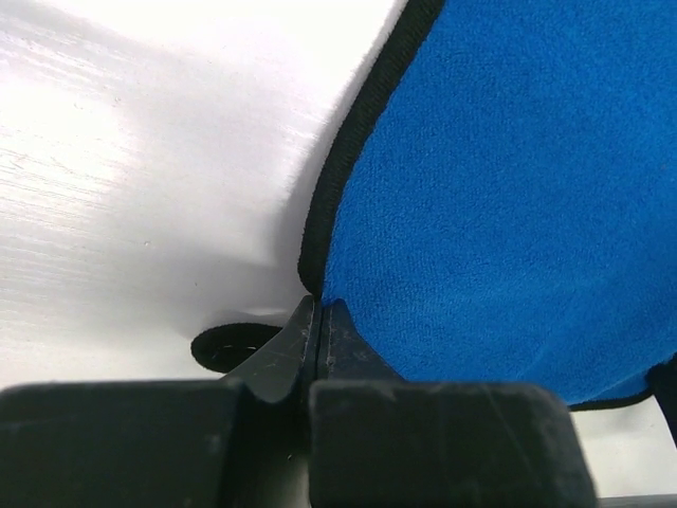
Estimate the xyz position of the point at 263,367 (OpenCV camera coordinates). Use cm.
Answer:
(-1.6, 2.2, 8.4)

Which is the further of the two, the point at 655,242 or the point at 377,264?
the point at 655,242

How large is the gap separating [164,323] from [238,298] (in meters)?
0.026

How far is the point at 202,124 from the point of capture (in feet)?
0.384

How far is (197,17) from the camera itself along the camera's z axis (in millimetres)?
105

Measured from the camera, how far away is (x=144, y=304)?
0.136 m

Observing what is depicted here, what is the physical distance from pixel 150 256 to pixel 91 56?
0.186 feet

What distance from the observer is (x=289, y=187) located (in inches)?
5.25

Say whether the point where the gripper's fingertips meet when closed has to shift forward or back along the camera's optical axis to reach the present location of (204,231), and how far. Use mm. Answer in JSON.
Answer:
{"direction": "back", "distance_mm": 18}

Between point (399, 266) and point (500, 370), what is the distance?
0.093m

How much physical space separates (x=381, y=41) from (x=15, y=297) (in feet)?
0.437

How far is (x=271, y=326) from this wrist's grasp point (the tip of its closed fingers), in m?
0.023

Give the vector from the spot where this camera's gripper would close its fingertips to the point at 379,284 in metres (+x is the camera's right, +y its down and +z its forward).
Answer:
(0.020, -0.007, 0.005)

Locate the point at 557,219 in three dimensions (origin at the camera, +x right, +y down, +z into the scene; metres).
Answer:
(0.086, -0.016, 0.164)

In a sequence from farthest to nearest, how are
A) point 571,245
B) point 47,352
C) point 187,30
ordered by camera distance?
point 571,245
point 47,352
point 187,30

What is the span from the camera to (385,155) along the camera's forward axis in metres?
0.133

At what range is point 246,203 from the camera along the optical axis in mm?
131

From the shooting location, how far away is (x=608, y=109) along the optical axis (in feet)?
0.475

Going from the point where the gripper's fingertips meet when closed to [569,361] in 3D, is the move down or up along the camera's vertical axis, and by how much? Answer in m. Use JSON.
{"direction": "down", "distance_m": 0.037}

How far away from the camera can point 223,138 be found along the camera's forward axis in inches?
4.74

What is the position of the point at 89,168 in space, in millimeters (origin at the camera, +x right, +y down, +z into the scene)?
(-70, -25, 113)

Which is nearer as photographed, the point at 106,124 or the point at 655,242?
the point at 106,124

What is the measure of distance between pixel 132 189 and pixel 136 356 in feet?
0.196

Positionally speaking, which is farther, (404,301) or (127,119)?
(404,301)

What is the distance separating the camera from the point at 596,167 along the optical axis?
0.156 metres

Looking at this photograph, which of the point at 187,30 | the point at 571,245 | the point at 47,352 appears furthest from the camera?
the point at 571,245

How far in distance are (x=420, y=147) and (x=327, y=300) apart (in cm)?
6.1
